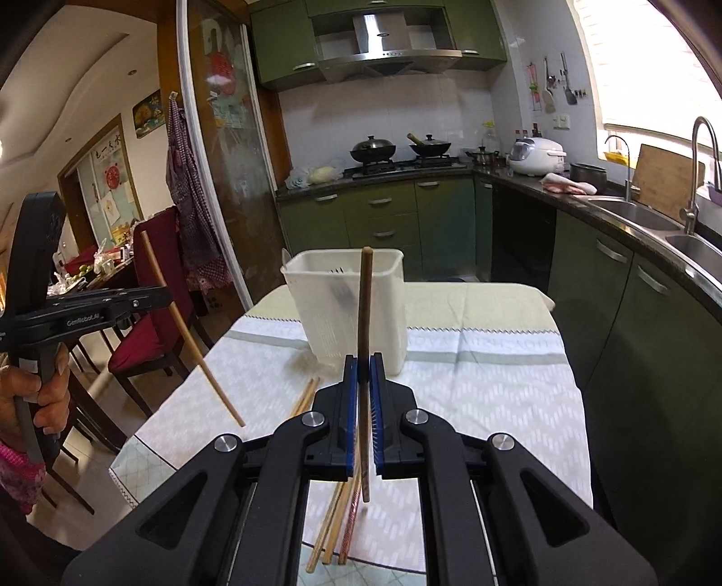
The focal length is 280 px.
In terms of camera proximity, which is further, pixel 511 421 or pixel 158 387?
pixel 158 387

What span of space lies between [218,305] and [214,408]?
6.712 feet

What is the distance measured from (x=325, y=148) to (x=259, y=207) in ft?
2.897

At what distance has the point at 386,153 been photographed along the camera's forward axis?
1687 mm

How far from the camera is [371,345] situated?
34.4 centimetres

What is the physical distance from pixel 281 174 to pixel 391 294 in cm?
186.0

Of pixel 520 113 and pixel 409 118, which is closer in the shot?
pixel 520 113

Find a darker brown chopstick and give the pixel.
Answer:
(364, 307)

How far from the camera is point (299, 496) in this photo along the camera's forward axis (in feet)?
0.172

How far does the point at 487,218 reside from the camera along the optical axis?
149.5 centimetres

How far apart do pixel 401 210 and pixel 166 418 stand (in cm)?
166.4

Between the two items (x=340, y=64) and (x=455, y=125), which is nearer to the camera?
(x=340, y=64)

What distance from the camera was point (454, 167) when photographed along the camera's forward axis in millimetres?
1595

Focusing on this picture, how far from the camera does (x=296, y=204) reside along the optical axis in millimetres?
1695

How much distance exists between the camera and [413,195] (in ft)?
5.416

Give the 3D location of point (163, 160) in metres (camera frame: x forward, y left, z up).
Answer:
(1.974, 1.921, 1.350)

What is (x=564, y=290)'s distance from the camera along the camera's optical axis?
2.723ft

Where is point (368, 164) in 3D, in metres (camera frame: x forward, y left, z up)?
(1.789, -0.070, 0.938)
